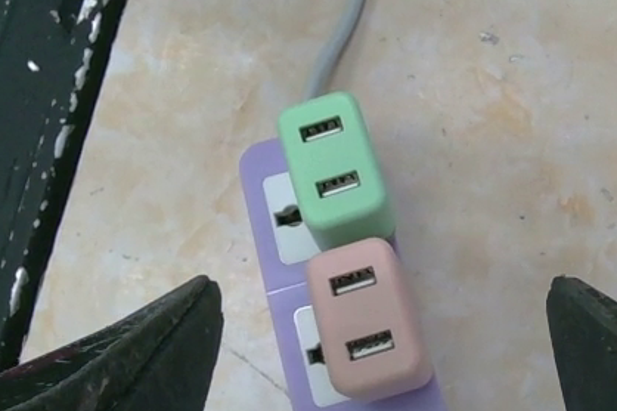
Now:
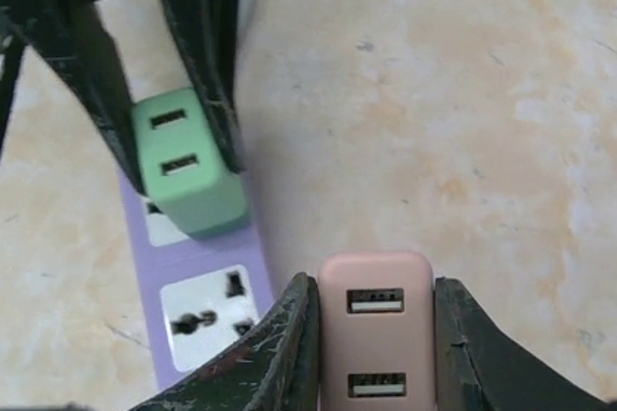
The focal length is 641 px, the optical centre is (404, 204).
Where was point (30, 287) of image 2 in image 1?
[110, 268]
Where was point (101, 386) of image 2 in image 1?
hidden
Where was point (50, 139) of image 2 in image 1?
[143, 109]
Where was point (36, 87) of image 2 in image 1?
[131, 52]
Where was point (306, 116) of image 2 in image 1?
[419, 110]
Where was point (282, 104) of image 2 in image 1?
[394, 94]
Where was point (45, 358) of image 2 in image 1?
hidden
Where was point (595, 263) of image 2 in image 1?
out of view
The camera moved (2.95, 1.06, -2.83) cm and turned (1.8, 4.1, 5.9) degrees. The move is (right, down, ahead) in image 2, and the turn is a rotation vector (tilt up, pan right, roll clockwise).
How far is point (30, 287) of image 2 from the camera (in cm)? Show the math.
In image 1: (110, 268)
Lens distortion: small
Without the rotation = (110, 268) rotated by (-1.8, -4.1, -5.9) degrees = (61, 325)
Disparity in y = 325 − 287 = 38 px
Pixels from centre = 325 − 204 = 121 px
Depth = (focal length × move down − pixels from centre × move ahead) / disparity = (641 × 1.06 − 121 × (-2.83)) / 38 = (679.46 − (-342.43)) / 38 = 1021.89 / 38 = 26.9 cm
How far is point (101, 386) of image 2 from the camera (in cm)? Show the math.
In image 1: hidden, so can't triangulate
Depth by eye ≈ 26.0 cm
